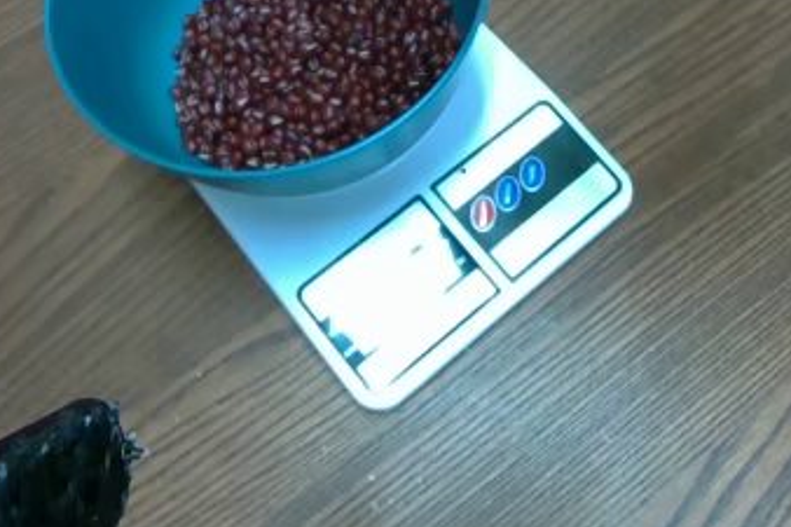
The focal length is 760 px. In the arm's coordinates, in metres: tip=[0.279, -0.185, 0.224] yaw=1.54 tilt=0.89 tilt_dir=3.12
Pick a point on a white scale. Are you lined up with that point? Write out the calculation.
White scale: at (403, 256)
Spot straight below the gripper: (500, 498)
Offset right in the image ≈ -0.042 m
Offset up in the image ≈ 0.096 m
Image right, in the arm's axes = (cos(yaw), sin(yaw)) = (cos(1.54), sin(1.54)) = (0.031, 1.000)
Image up, in the arm's axes = (-sin(yaw), cos(yaw)) = (-1.000, 0.031)
Move = offset right × image right + offset up × image up = -0.042 × (0.031, 1.000) + 0.096 × (-1.000, 0.031) = (-0.097, -0.039) m
New position = tip + move = (0.279, -0.185) + (-0.097, -0.039) = (0.182, -0.224) m
Distance to move = √((-0.097)² + (-0.039)²) = 0.105 m
Lined up (within 0.02 m)? 0.105 ≥ 0.02, so no
